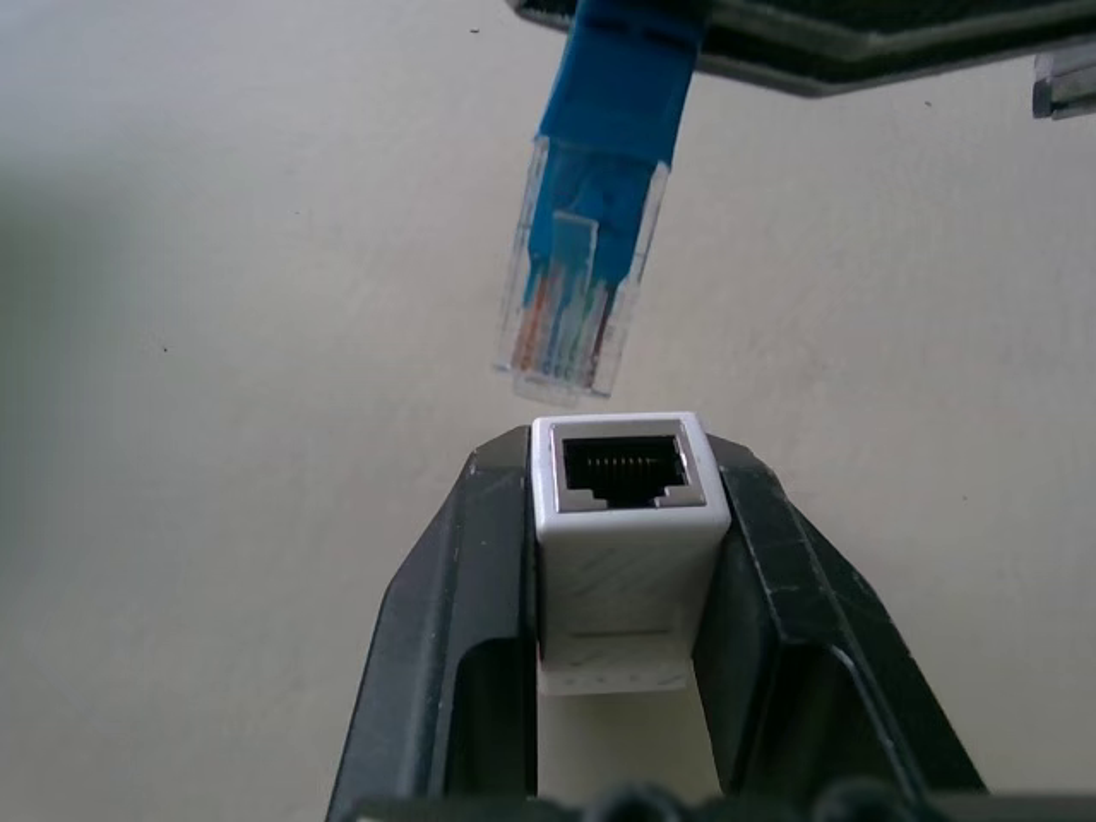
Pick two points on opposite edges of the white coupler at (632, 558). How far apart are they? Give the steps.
Physical size ≈ 3.5 cm
Edge pixels: (628, 413), (637, 690)
Size in pixels = sqrt((637 - 628)^2 + (690 - 413)^2) = 277 px
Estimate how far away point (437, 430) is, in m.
0.113
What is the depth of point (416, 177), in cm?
14.5
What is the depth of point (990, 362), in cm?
12.9
